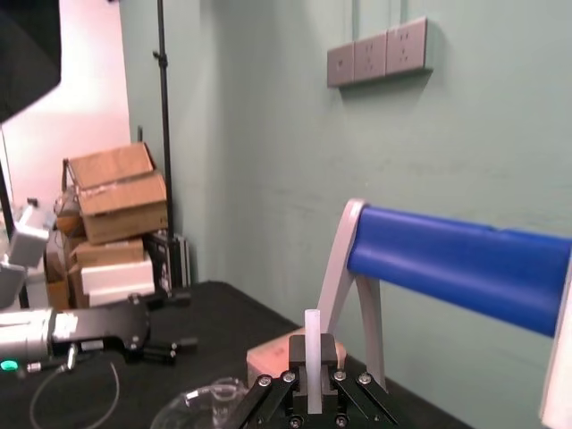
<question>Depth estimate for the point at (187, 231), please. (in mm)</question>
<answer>1775</answer>
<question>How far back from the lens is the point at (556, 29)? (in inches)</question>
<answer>20.5</answer>
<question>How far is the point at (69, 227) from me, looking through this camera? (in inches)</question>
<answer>74.5</answer>
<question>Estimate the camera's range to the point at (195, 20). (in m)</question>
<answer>1.418</answer>
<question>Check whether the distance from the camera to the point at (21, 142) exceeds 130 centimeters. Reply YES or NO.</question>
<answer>YES</answer>
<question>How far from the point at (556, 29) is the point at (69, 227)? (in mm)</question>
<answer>2124</answer>
